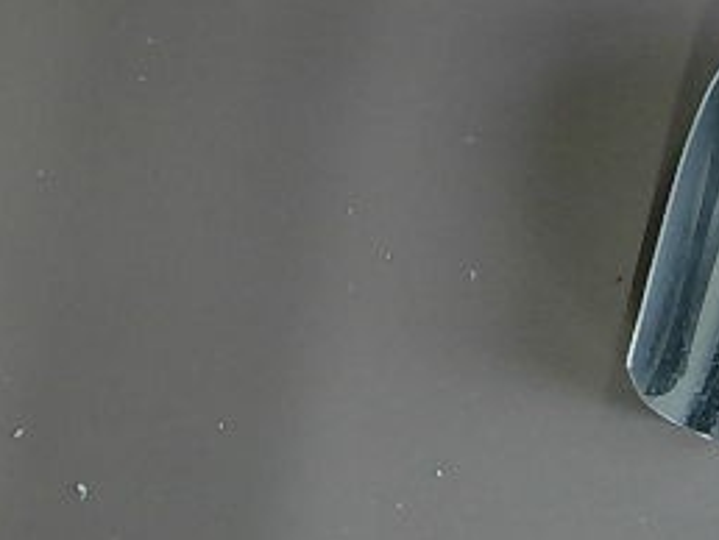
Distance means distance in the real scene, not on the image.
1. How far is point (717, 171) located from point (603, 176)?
approx. 4.1 centimetres
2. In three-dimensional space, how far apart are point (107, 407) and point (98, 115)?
approx. 9.3 centimetres
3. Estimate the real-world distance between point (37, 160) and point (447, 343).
approx. 14.2 centimetres
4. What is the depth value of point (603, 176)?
approx. 39.8 centimetres
